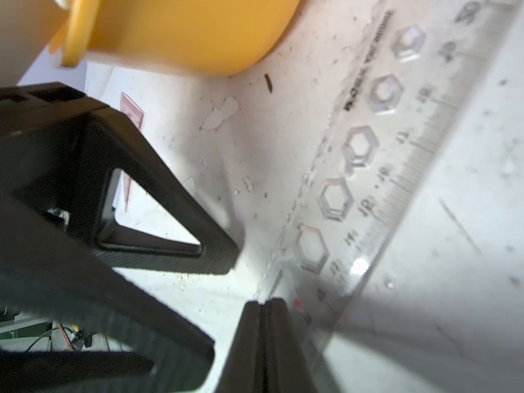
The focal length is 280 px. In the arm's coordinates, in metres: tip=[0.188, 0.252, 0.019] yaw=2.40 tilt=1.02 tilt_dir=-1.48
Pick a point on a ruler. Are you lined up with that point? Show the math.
Ruler: at (434, 40)
Where the gripper would land, going straight down: (264, 315)
Offset right in the picture ≈ 0.056 m
Offset up in the picture ≈ 0.072 m
Picture right, in the arm's axes = (cos(yaw), sin(yaw)) = (cos(2.40), sin(2.40)) = (-0.737, 0.675)
Picture up, in the arm's axes = (-sin(yaw), cos(yaw)) = (-0.675, -0.737)
Move = offset right × picture right + offset up × picture up = 0.056 × (-0.737, 0.675) + 0.072 × (-0.675, -0.737) = (-0.090, -0.015) m
Goal = tip + move = (0.188, 0.252) + (-0.090, -0.015) = (0.098, 0.237) m
Length of the move = √((-0.090)² + (-0.015)²) = 0.091 m
Lined up (within 0.02 m)? 0.091 ≥ 0.02, so no
